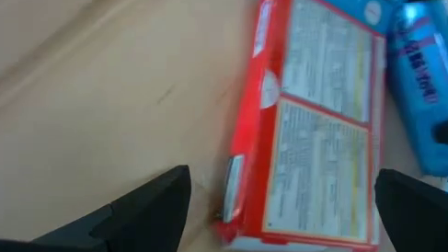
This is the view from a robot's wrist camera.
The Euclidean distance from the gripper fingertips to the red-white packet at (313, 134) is 0.03 meters.
